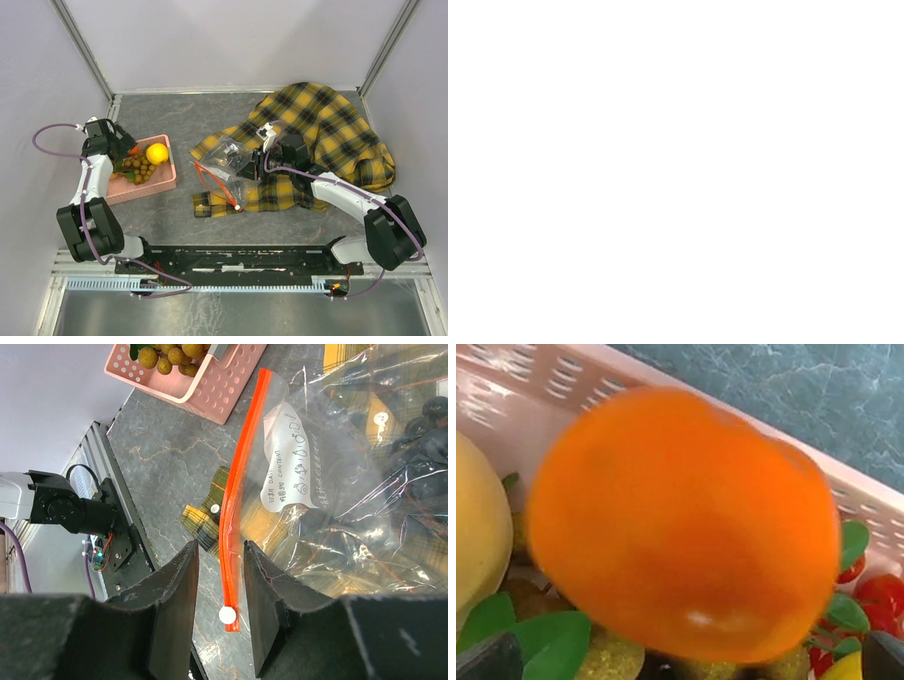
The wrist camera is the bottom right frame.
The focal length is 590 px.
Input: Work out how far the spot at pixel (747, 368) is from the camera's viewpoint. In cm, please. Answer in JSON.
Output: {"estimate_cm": 27.5}
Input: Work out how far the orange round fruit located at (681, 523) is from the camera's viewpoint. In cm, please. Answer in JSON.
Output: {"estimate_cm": 13.9}
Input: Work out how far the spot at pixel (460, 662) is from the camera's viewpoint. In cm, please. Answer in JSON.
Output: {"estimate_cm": 12.1}
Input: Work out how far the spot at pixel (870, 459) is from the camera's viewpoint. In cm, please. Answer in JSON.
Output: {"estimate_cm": 29.5}
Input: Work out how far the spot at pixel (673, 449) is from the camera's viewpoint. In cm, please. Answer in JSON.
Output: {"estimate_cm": 14.3}
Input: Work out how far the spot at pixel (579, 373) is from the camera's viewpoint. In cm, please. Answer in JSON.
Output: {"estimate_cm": 19.2}
